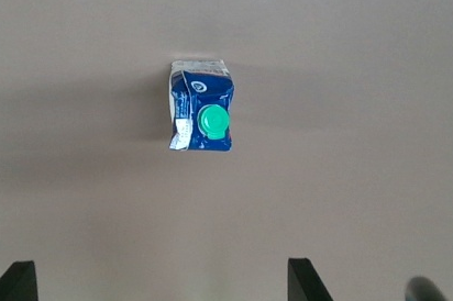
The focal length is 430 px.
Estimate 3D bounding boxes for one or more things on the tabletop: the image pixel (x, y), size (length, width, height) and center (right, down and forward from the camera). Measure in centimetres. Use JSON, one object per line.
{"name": "blue milk carton", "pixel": [200, 91], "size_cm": [7.7, 6.9, 19.4], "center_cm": [-3.4, -6.7, 53.1]}

